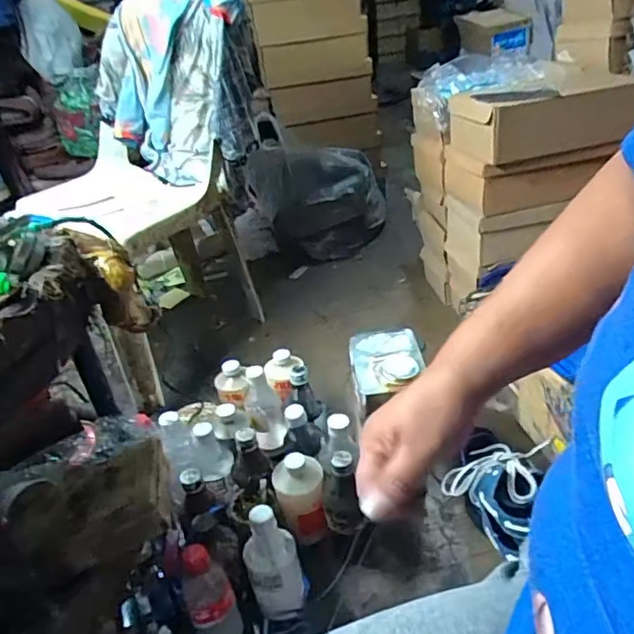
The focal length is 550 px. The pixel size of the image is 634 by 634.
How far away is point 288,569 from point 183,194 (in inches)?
32.16

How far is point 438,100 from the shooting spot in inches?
44.52

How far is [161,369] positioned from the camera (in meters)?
1.223

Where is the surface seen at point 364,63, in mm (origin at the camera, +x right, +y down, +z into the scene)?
(155, -836, 1816)

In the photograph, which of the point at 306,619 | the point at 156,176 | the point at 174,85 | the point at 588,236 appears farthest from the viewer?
the point at 156,176

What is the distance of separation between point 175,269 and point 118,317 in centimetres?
111.9

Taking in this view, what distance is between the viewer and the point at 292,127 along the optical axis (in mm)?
1746

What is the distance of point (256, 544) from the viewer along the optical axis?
70.3 cm

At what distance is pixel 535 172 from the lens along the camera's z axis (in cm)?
102.6

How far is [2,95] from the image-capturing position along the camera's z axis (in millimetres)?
1529

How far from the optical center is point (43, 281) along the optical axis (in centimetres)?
45.1

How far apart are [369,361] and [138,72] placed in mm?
854

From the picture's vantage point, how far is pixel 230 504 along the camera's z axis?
0.790m

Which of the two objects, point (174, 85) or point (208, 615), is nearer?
point (208, 615)

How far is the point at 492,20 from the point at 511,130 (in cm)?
147.9

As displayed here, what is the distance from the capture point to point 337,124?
1803 millimetres

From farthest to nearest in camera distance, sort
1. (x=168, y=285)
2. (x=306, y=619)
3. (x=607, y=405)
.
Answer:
(x=168, y=285)
(x=306, y=619)
(x=607, y=405)

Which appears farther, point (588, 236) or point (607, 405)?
point (588, 236)

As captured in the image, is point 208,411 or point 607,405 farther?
point 208,411

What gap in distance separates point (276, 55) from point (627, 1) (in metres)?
0.995

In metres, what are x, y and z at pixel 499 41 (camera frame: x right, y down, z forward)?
(0.675, -1.021, 2.042)

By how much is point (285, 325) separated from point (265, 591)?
0.747m

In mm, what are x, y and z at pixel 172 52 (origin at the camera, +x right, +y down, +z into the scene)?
(-297, -543, 1133)
